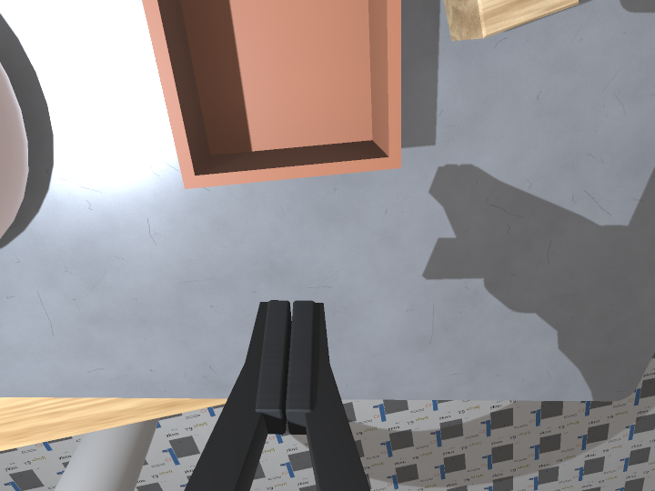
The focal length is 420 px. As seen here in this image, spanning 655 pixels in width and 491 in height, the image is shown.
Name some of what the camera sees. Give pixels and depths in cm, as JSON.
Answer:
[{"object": "bin", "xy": [279, 86], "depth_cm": 25.0}]

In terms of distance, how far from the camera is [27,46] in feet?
0.765

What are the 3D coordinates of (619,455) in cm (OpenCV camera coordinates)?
(111.7, 80.4, 160.7)

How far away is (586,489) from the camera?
65.98 inches

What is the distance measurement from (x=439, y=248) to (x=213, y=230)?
0.162 metres

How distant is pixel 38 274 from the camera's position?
289 millimetres

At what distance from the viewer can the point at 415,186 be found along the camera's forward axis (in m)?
0.287

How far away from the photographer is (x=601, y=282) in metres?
0.333

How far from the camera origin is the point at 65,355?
318 mm

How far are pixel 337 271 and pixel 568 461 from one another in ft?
5.785

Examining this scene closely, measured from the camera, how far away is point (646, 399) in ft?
4.889

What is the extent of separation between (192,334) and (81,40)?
0.669 ft

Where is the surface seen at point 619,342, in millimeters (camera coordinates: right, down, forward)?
(251, 83, 361)

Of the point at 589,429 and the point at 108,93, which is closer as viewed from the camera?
the point at 108,93

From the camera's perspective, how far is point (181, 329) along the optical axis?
0.318 m

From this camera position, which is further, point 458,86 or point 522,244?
point 522,244

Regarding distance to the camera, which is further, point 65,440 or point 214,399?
point 65,440

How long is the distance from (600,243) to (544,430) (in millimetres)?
1482
